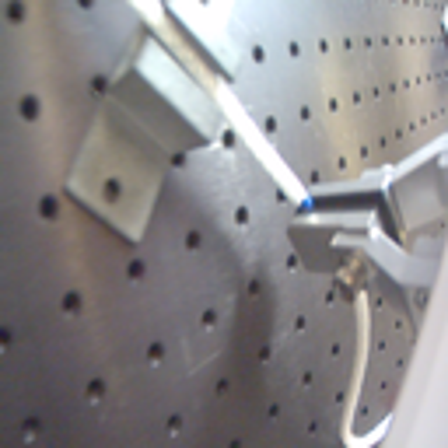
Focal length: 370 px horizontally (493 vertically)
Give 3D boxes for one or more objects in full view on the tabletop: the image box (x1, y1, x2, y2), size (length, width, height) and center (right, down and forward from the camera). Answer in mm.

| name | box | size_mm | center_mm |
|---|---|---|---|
| metal bracket | [66, 35, 220, 242] | [36, 30, 29] | [-27, -17, 110] |

